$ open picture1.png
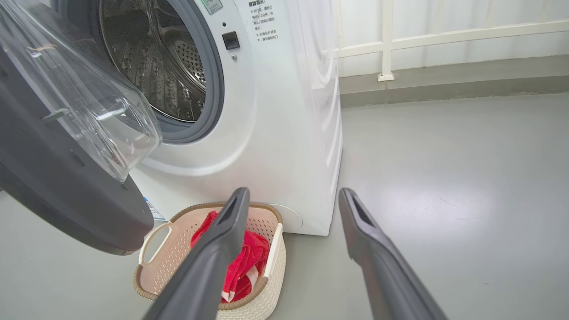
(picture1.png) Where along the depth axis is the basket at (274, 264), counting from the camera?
Close to 41.2 cm.

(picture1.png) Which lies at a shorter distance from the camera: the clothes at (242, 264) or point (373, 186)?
The clothes at (242, 264) are nearer the lens.

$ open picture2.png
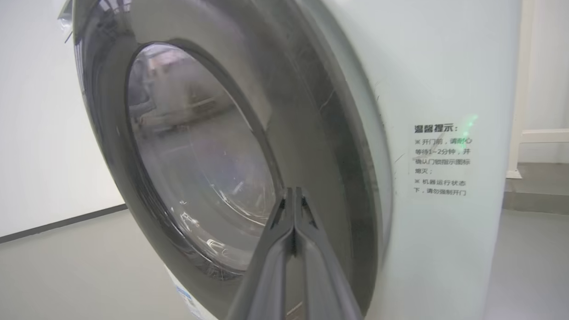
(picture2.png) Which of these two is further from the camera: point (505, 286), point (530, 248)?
That's point (530, 248).

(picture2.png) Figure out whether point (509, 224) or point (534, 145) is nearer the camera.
I'd say point (509, 224).

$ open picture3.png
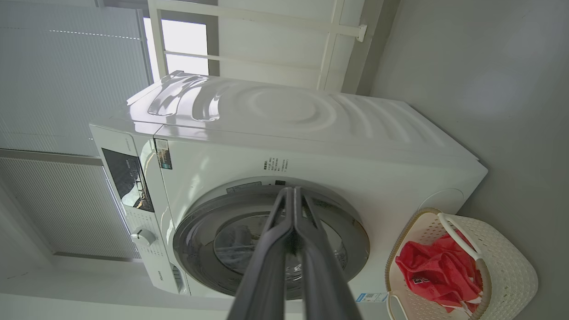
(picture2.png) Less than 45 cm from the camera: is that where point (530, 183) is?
No

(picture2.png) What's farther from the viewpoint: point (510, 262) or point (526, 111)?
Point (526, 111), by depth.

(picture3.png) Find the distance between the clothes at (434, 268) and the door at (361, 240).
The distance is about 15.5 cm.

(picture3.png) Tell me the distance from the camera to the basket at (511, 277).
Looks like 34.4 cm.

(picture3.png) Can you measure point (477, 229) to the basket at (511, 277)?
Around 9.8 cm.

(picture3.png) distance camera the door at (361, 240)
It's roughly 52.3 cm from the lens.

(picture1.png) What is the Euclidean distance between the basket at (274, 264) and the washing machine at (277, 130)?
Straight line: 25.0 cm.

